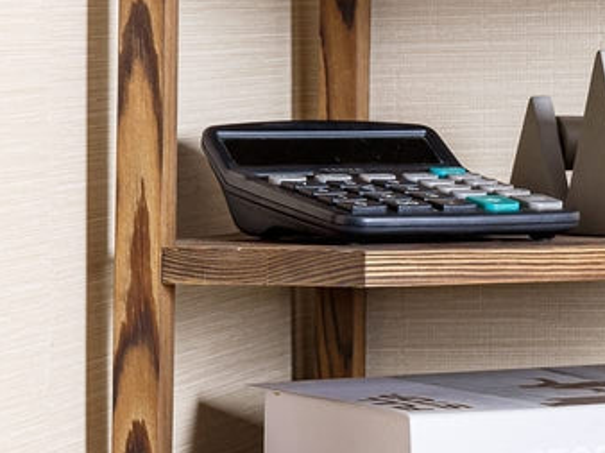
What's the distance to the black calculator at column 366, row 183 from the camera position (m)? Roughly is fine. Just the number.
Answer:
1.28
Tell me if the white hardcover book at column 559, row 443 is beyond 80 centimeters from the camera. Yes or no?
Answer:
Yes
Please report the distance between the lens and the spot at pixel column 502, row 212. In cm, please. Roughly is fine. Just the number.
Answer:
125
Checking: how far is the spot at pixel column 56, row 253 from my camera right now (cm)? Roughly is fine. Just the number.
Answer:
121
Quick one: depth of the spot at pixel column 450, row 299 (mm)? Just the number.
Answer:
1450
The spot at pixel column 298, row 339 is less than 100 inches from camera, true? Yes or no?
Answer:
Yes
